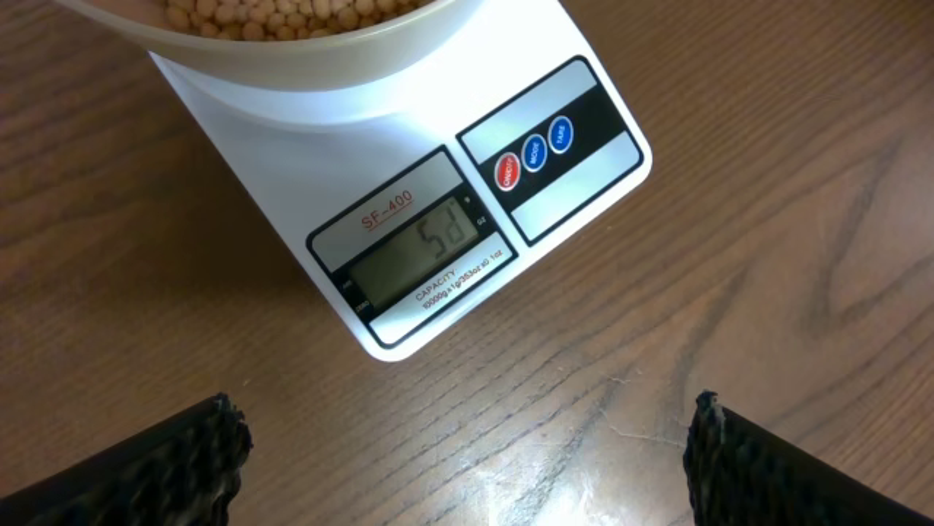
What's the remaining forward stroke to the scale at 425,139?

around 12.4cm

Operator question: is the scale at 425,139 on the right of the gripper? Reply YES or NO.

NO

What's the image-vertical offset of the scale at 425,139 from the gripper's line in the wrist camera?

3.3cm up

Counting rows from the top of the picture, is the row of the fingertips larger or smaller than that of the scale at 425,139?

larger

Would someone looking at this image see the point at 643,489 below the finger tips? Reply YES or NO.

YES

